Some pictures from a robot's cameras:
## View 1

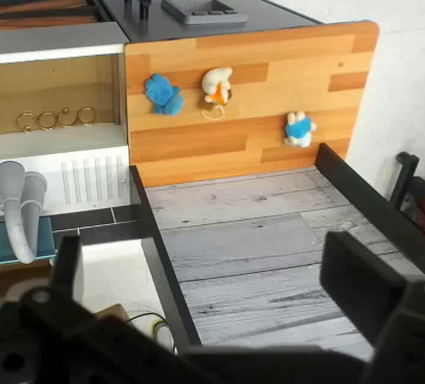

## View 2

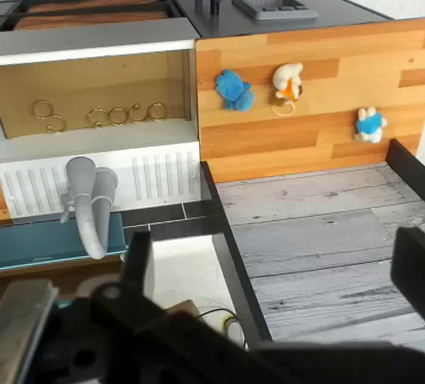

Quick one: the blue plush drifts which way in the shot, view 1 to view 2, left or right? right
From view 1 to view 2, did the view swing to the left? yes
